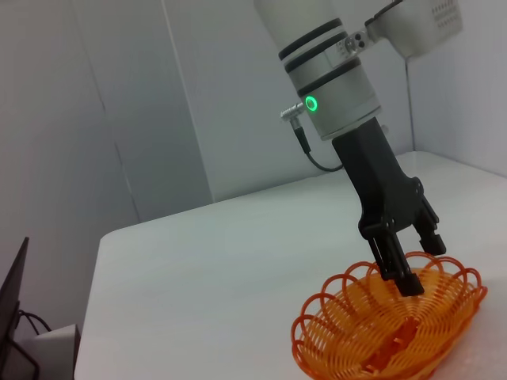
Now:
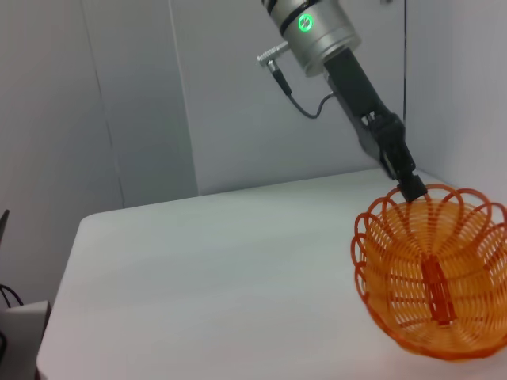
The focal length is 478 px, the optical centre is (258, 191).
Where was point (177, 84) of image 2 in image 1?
[178, 95]
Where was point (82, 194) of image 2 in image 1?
[97, 215]
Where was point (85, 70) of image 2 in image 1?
[87, 92]
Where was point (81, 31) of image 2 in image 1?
[79, 54]
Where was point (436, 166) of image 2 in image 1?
[446, 146]
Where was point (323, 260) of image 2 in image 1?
[345, 250]
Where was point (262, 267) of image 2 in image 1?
[285, 265]
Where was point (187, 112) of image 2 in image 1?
[192, 121]
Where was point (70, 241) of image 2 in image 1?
[91, 263]
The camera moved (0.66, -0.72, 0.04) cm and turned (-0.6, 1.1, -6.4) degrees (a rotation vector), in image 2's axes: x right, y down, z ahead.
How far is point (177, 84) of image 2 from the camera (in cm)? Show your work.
In image 1: (178, 95)
Lens distortion: small
Without the rotation = (178, 95) rotated by (0.6, -1.1, 6.4) degrees = (180, 81)
Shift in x = 180 - 177 = 3 px, too small to triangulate
Depth ~ 111.6 cm
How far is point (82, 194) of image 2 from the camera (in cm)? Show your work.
In image 1: (97, 215)
Lens distortion: small
Without the rotation = (97, 215) rotated by (0.6, -1.1, 6.4) degrees = (85, 191)
Shift in x = 85 - 82 = 3 px, too small to triangulate
Depth ~ 118.3 cm
